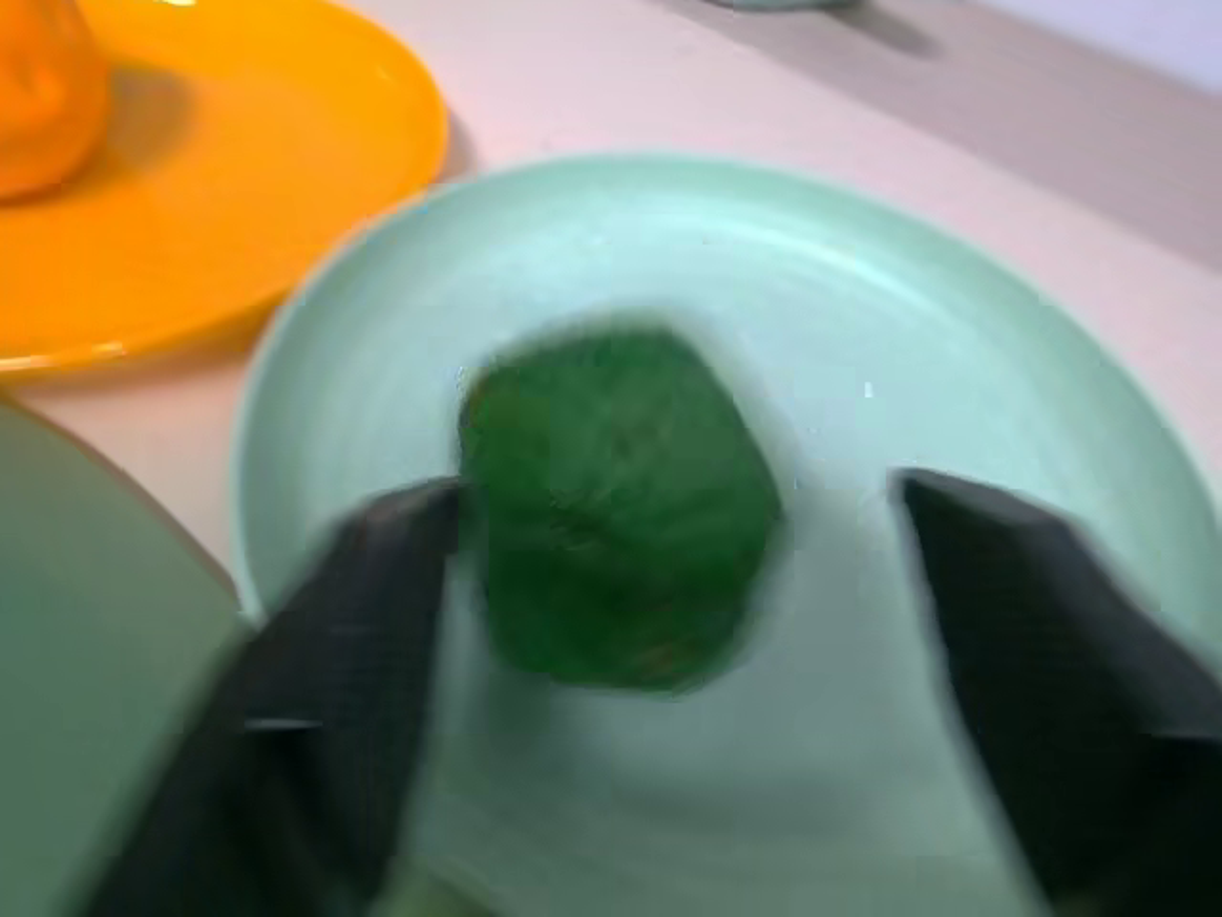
the bumpy dark green ball - width: 0.044 m.
distance camera to the bumpy dark green ball: 0.103 m.
